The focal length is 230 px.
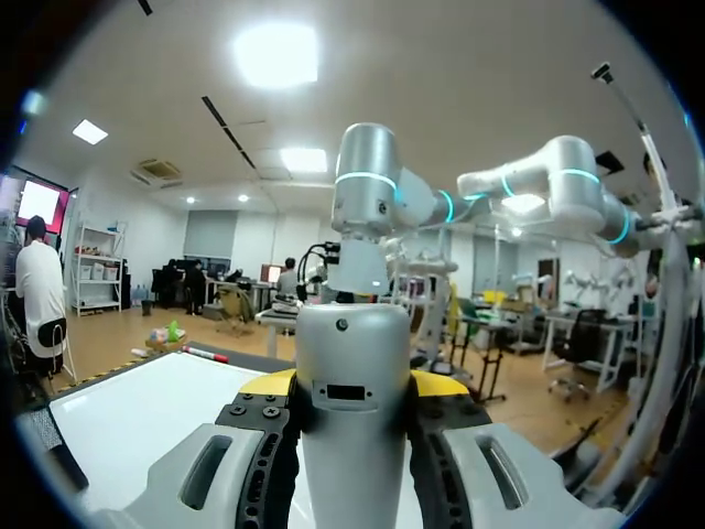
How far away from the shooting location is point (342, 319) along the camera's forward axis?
0.079 metres

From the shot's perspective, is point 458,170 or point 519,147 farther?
point 458,170

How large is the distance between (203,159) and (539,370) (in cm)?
557.6

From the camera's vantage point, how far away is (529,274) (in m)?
3.591

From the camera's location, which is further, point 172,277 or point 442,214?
point 172,277

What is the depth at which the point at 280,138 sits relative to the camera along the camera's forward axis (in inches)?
94.10

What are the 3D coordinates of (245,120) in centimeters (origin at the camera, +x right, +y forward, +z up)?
(-124.8, 194.8, 167.8)

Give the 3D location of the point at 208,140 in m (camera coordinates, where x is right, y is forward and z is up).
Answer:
(-1.924, 2.187, 1.704)

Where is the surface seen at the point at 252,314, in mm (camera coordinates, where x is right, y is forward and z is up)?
(-1635, 3323, -647)

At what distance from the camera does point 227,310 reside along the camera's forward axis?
10.586ft

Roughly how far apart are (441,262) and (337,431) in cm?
186.2

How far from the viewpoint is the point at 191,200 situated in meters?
4.047

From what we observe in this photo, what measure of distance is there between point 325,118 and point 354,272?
7.861 ft

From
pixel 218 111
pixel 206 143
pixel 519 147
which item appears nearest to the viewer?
pixel 218 111

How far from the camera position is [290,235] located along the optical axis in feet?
15.868

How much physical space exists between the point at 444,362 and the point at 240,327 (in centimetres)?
329.6

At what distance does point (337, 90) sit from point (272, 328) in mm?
2020

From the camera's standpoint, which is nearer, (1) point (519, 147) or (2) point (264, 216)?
(1) point (519, 147)

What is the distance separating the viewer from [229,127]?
6.594 ft

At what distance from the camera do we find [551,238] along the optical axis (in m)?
3.914

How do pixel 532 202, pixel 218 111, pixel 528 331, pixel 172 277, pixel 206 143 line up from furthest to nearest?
pixel 172 277, pixel 528 331, pixel 532 202, pixel 206 143, pixel 218 111

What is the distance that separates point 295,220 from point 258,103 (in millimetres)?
3233

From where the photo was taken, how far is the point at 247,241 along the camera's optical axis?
187.02 inches
